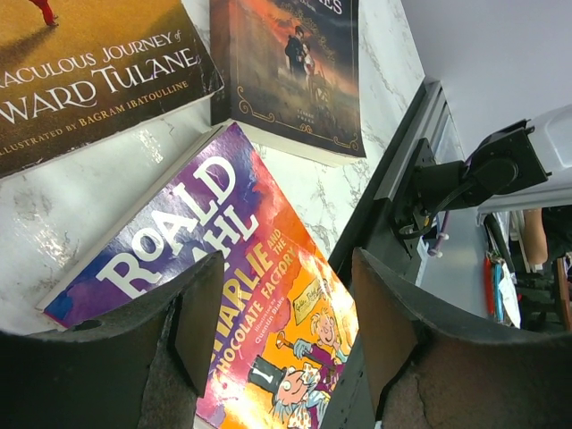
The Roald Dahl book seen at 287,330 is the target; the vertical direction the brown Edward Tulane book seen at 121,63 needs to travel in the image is down.
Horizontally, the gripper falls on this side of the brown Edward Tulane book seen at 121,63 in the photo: right
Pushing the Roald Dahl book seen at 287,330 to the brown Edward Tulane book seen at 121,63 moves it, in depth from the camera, closer
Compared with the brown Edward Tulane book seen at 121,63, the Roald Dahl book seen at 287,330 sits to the right in the photo.
